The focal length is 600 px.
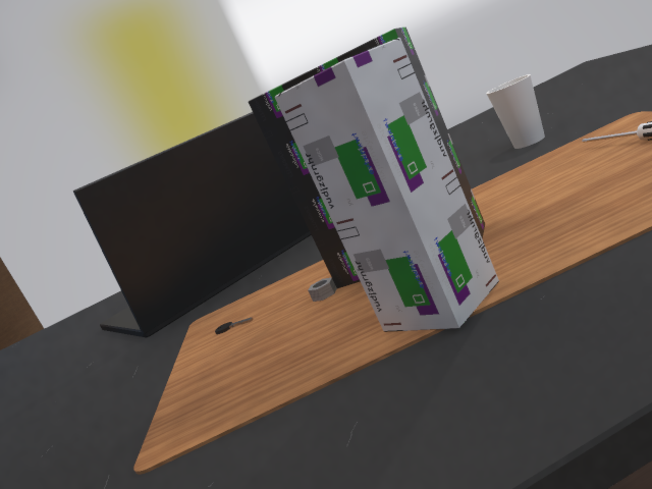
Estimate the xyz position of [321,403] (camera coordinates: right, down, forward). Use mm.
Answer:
(-3, 111, 415)

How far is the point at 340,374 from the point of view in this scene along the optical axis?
1.437 ft

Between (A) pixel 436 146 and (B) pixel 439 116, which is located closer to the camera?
(A) pixel 436 146

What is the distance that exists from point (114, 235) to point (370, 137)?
48.2 centimetres

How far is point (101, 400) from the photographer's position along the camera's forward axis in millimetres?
645

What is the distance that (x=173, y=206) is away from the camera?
81.3 cm

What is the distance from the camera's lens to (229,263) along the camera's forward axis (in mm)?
885

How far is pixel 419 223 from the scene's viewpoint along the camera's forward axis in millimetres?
407

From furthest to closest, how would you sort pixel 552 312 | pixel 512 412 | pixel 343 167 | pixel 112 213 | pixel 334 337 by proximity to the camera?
1. pixel 112 213
2. pixel 334 337
3. pixel 343 167
4. pixel 552 312
5. pixel 512 412

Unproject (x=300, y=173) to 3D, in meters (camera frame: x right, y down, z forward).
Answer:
(-0.026, -0.071, 0.600)

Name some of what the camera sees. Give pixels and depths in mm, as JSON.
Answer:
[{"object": "nut", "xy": [322, 289], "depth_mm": 619}, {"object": "box", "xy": [390, 189], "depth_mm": 403}, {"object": "laptop", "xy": [191, 222], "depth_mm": 833}]

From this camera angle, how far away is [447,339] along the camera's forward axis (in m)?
0.420

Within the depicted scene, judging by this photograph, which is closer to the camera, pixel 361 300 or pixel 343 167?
pixel 343 167

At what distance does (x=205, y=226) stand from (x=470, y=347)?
535 mm

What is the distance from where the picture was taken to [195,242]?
842 millimetres

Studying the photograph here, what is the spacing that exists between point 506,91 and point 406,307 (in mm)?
535

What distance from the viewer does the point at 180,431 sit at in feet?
1.544

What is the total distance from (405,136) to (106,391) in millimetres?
462
